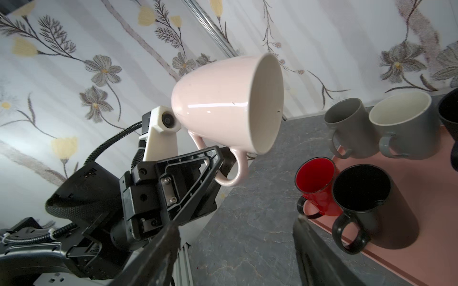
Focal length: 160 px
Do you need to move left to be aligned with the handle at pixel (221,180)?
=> yep
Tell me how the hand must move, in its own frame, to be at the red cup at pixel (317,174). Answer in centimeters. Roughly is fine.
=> right: 19 centimeters; down: 15 centimeters; forward: 24 centimeters
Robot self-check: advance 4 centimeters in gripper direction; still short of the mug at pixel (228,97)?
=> yep
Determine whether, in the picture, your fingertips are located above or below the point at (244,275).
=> above
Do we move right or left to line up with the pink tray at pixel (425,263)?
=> right
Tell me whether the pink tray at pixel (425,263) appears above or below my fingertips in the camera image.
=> below
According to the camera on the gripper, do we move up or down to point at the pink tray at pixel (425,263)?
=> down
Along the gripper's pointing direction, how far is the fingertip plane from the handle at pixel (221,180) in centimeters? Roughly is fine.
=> approximately 6 centimeters
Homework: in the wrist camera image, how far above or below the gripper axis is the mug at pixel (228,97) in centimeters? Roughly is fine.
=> up: 6 centimeters
